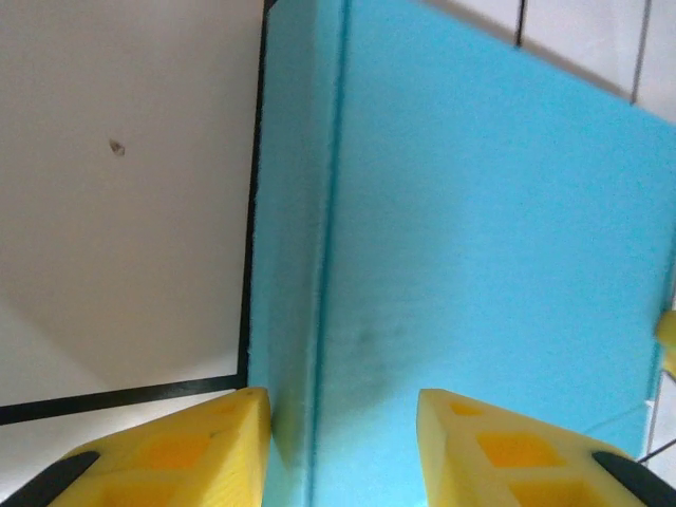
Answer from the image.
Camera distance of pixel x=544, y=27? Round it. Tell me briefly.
Around 6 inches.
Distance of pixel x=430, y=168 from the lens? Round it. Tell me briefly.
It's roughly 4 inches from the lens.
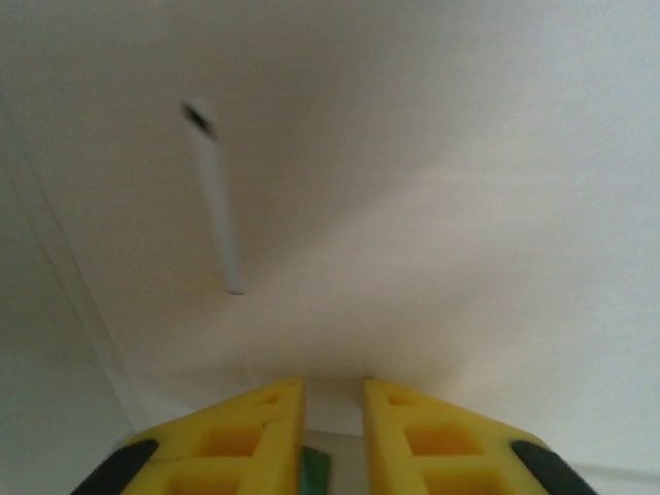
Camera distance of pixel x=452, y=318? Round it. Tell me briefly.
Around 3 inches.
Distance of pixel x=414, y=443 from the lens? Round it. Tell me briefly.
It's roughly 3 inches from the lens.
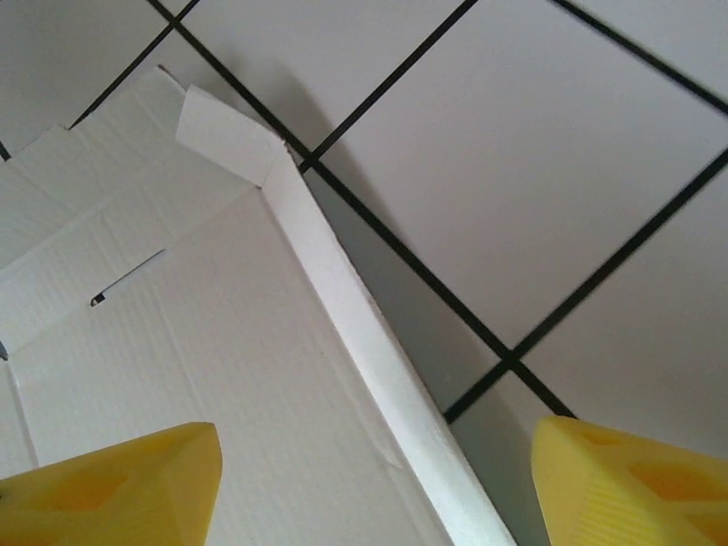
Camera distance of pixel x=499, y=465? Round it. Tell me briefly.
Around 5 inches.
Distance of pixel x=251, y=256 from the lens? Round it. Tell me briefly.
It's roughly 7 inches from the lens.
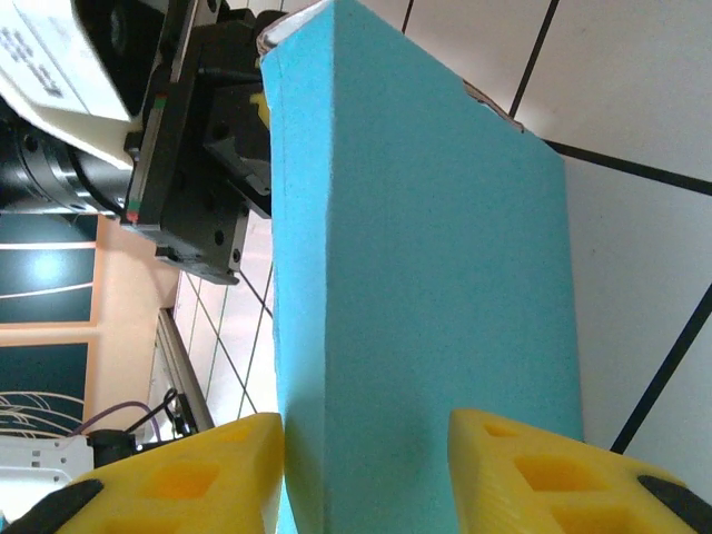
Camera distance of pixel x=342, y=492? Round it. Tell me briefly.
Around 3 inches.
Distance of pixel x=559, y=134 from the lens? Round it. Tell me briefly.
It's roughly 7 inches from the lens.
